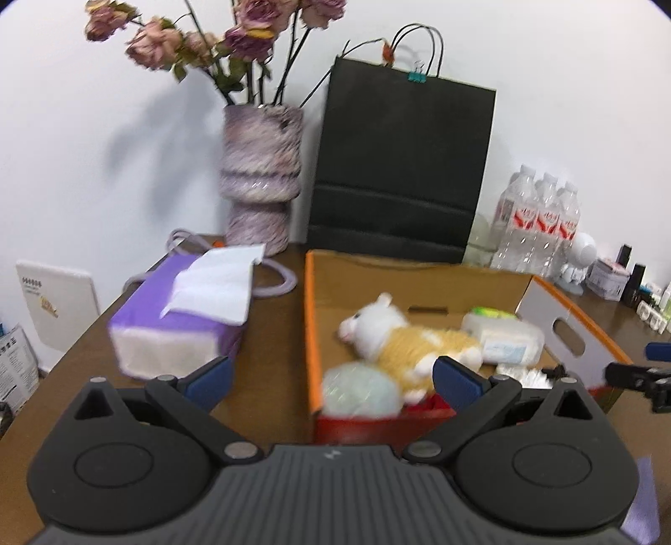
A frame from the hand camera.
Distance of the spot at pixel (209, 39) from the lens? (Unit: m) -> 0.330 m.
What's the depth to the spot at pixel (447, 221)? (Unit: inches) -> 18.2 in.
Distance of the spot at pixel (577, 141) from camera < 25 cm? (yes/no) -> No.
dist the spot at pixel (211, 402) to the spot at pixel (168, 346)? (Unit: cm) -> 13.0 cm.
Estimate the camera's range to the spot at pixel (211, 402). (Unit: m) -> 0.112 m.
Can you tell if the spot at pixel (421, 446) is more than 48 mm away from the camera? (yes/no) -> Yes.
